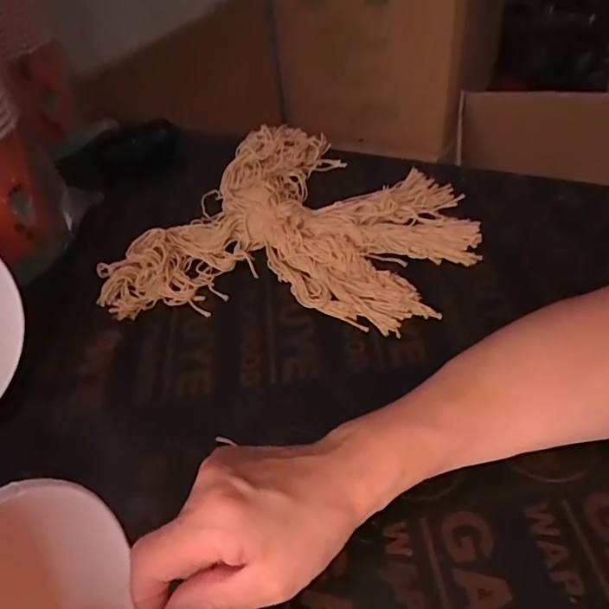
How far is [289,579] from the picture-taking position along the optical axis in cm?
23.8

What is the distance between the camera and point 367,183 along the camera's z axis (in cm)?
59.2

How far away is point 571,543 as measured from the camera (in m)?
0.275

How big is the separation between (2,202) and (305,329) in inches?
11.24

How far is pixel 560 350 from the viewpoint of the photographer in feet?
0.942

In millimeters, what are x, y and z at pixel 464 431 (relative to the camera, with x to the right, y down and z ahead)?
(87, 69, 274)

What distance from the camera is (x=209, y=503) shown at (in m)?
0.229

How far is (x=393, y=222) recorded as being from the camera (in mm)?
482

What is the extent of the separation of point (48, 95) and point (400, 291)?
1.712 ft

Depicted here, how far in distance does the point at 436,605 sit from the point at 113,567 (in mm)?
165

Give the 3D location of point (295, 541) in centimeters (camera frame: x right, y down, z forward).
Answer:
(-0.4, 11.2, 23.7)

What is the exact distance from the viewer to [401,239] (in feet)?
1.513

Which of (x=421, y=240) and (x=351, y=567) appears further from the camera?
(x=421, y=240)

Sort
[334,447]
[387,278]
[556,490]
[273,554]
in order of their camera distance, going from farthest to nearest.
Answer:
[387,278] → [556,490] → [334,447] → [273,554]

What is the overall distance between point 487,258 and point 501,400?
0.662ft

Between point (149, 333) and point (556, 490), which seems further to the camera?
point (149, 333)

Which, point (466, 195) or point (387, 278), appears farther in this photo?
point (466, 195)

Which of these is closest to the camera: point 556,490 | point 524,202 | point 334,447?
point 334,447

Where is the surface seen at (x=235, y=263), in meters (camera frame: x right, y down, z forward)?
(-0.065, -0.039, 0.471)

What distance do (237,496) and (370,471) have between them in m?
0.071

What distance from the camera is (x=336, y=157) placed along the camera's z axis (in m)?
0.591

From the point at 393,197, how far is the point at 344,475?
31.0 cm

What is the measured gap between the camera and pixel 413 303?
406 mm
